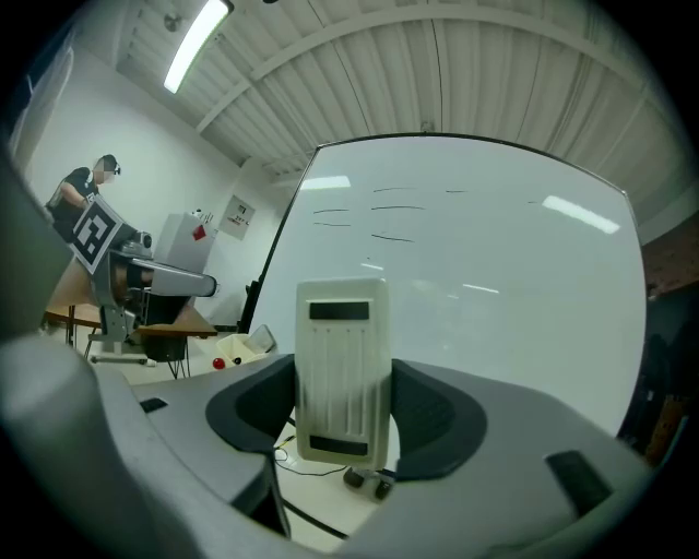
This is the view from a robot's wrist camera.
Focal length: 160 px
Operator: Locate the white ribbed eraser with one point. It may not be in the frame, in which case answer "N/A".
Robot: (341,369)
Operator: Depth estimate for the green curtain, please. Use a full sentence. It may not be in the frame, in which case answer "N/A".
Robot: N/A
